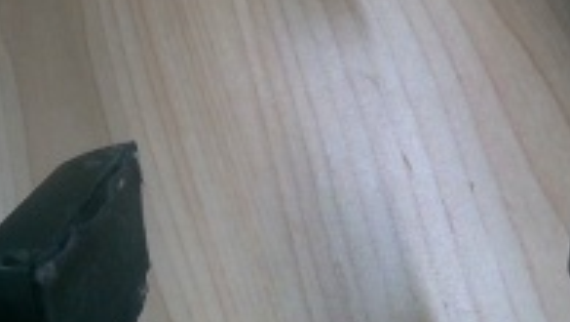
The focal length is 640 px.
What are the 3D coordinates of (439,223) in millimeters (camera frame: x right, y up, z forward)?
(38, -16, 156)

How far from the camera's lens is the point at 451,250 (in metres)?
0.15

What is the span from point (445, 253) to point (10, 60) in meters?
0.12

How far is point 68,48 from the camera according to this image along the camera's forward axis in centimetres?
17.3

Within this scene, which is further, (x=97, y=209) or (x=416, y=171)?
(x=416, y=171)

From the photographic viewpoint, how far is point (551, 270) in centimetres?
15.2

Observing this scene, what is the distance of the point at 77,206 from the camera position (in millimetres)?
79

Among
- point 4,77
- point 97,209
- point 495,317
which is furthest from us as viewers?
point 4,77

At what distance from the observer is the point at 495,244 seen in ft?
0.51

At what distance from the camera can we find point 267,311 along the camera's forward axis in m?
0.15

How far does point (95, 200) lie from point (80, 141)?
0.09m

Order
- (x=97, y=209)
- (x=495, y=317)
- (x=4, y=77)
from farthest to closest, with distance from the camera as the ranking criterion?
(x=4, y=77), (x=495, y=317), (x=97, y=209)

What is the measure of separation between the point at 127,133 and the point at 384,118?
67mm

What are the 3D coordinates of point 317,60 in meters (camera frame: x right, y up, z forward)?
(0.009, 0.027, 0.173)

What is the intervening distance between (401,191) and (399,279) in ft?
0.07

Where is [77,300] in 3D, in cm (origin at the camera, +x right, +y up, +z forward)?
(-2.4, -1.6, 7.4)

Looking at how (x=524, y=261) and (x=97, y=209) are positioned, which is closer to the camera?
(x=97, y=209)

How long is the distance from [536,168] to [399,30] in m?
0.05

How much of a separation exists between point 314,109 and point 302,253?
0.126 feet

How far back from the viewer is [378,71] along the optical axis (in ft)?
0.56

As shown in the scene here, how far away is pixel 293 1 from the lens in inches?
7.07

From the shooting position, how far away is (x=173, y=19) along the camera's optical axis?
177 millimetres

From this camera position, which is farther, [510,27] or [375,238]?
[510,27]
